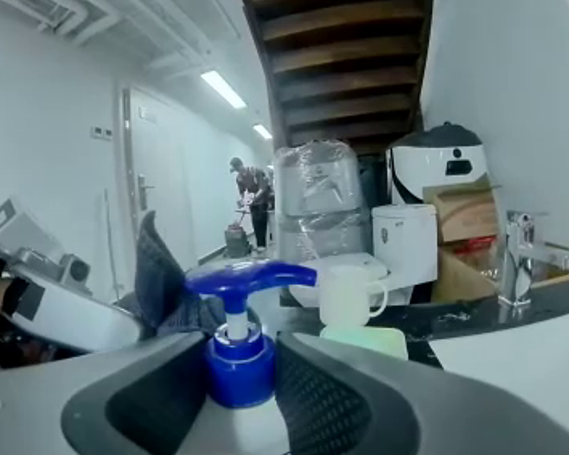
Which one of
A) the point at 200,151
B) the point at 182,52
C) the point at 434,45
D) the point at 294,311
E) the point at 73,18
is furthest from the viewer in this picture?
the point at 200,151

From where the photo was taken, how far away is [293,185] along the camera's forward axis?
1.415 meters

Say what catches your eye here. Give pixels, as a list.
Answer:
- tap (516, 256)
- water jug (317, 204)

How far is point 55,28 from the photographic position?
0.940 metres

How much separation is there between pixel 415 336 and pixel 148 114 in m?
2.601

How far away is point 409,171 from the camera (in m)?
1.281

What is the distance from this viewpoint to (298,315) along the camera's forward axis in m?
0.471

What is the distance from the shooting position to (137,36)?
158.2 cm

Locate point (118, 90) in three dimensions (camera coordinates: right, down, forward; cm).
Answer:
(-143.3, -121.0, 164.6)

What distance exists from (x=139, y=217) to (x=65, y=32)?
162.0cm

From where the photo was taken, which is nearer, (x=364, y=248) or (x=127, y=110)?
(x=364, y=248)

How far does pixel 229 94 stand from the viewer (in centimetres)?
278.9

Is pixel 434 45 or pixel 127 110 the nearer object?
pixel 434 45

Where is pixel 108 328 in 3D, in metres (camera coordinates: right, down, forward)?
(-0.081, 0.050, 0.093)

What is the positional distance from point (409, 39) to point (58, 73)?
8.414 ft

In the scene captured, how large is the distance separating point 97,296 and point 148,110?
1802 millimetres

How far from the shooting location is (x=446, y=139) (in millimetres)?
1160

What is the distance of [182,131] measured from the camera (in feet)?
8.566
